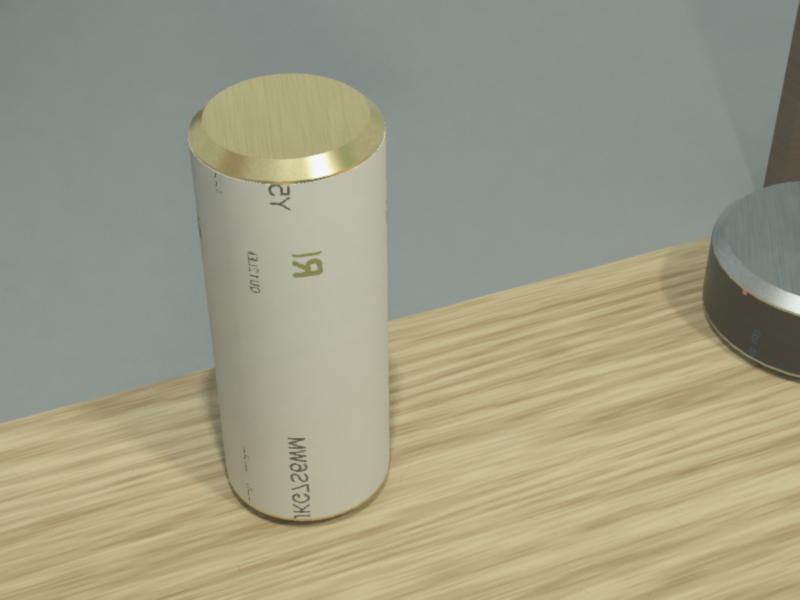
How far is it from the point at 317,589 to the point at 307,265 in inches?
4.16

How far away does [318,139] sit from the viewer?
35.2 centimetres

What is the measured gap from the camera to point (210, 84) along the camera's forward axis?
2027 millimetres

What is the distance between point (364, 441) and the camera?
16.22 inches

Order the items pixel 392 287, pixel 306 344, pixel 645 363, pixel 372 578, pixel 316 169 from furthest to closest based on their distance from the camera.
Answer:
pixel 392 287, pixel 645 363, pixel 372 578, pixel 306 344, pixel 316 169

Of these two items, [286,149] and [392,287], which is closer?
[286,149]

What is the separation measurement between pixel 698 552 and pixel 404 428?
106 millimetres

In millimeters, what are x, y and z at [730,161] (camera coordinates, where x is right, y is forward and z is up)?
(453, 1854, 190)

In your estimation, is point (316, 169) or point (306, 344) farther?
point (306, 344)

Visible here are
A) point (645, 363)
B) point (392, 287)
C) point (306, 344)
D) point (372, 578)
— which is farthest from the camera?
point (392, 287)

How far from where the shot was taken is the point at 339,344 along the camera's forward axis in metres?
0.38

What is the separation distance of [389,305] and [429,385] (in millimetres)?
1131

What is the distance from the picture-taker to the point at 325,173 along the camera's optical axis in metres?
0.35

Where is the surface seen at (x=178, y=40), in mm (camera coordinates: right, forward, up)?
(-350, 2138, 410)

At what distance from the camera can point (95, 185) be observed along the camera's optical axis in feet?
5.95

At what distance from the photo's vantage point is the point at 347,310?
1.235 ft

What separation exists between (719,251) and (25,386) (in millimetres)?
1147

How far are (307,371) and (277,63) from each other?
1744 millimetres

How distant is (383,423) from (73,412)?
117 mm

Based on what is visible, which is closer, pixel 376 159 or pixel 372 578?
pixel 376 159

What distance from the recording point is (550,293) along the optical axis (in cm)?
51.8

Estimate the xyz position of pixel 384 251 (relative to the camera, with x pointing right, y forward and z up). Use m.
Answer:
(-0.004, 0.383, 0.014)

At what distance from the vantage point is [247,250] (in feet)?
1.18
